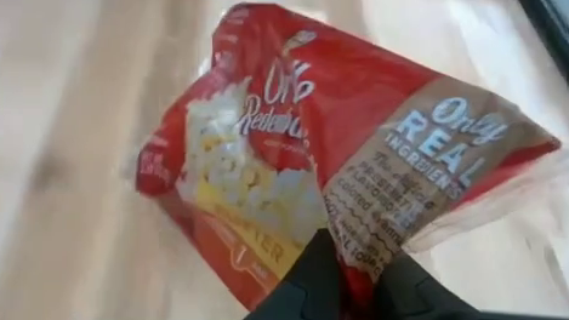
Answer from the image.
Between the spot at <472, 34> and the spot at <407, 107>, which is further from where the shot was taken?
the spot at <472, 34>
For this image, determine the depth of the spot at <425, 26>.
36.6 cm
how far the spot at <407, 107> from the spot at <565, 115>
31.9 cm
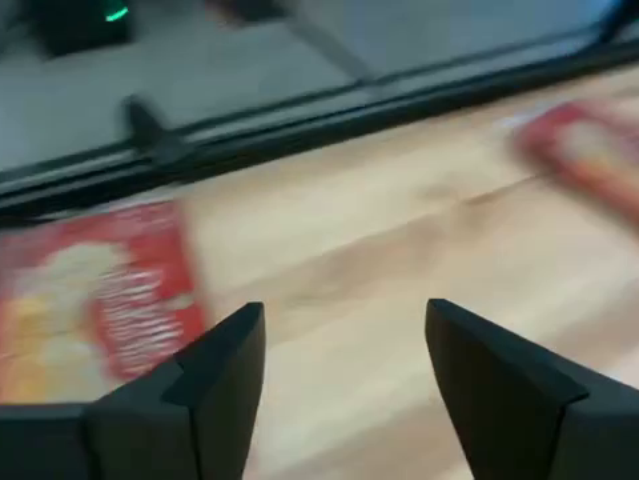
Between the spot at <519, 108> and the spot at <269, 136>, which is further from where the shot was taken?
the spot at <519, 108>
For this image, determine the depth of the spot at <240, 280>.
25.3 cm
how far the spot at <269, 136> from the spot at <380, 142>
9.2 cm
